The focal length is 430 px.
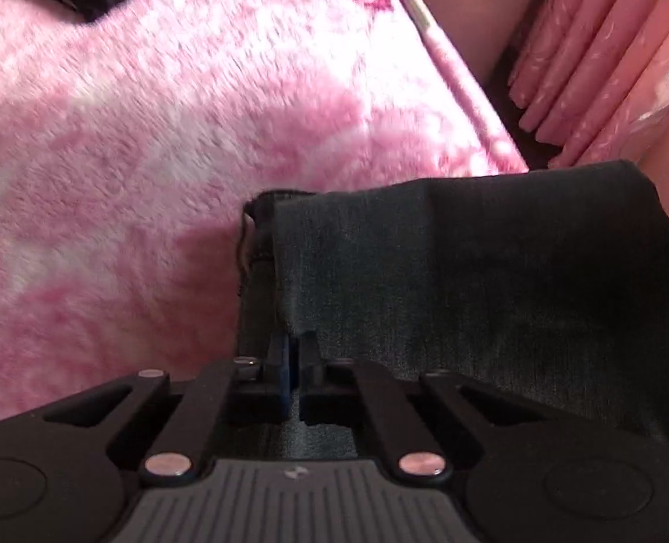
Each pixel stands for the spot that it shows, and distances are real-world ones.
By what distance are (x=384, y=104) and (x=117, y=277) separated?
19.5 cm

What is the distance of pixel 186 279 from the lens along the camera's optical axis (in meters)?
0.23

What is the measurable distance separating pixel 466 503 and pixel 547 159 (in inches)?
36.36

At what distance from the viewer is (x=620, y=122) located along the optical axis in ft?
1.89

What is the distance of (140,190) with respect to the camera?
236 mm

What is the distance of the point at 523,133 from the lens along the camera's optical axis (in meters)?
0.85

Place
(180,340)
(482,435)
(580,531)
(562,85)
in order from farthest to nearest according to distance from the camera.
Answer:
(562,85) → (180,340) → (482,435) → (580,531)

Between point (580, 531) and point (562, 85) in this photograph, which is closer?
point (580, 531)

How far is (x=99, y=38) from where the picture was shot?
0.886ft

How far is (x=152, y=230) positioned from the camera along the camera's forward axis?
231 mm

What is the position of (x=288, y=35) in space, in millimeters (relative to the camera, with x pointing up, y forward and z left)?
(168, 277, 30)

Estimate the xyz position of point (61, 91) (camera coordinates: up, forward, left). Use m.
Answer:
(0.130, 0.251, 0.197)

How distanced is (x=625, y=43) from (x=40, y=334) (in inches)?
32.23

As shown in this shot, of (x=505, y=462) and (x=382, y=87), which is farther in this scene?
(x=382, y=87)

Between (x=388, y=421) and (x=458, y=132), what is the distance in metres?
0.23

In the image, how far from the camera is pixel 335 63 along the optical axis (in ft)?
0.89

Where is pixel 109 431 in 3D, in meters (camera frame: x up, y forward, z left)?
(-0.029, 0.065, 0.038)

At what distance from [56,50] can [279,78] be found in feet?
0.64

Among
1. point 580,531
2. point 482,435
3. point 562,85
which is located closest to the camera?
point 580,531

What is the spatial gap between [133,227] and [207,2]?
19.9 centimetres

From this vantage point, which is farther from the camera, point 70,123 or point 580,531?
point 70,123

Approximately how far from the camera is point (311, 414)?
0.10 metres

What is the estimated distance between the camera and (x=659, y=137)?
21.95 inches
